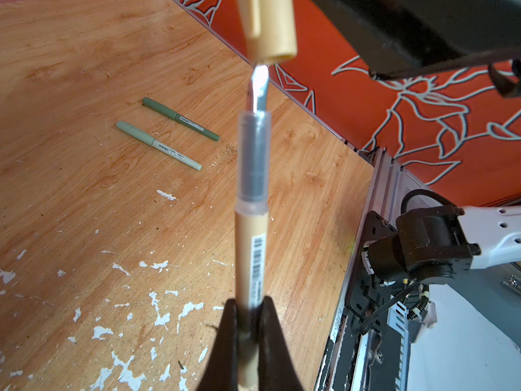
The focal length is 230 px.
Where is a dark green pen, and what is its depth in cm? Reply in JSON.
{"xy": [148, 101], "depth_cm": 38.1}
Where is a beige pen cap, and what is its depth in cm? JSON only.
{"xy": [265, 7], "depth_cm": 5.6}
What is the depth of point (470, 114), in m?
0.469
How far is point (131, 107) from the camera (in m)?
0.376
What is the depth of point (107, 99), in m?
0.365
